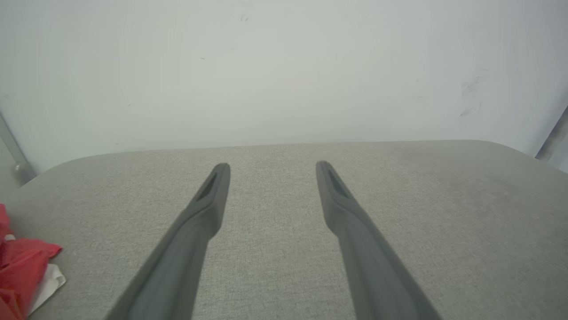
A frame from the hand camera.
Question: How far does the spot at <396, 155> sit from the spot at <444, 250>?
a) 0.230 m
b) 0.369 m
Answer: a

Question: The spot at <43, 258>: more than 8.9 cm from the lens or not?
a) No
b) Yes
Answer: b

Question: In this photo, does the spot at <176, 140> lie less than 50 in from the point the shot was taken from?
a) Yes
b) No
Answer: a

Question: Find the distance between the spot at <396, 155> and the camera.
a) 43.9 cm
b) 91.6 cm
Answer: a

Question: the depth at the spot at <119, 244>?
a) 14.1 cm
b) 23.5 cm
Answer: b

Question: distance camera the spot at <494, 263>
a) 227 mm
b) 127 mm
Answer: a

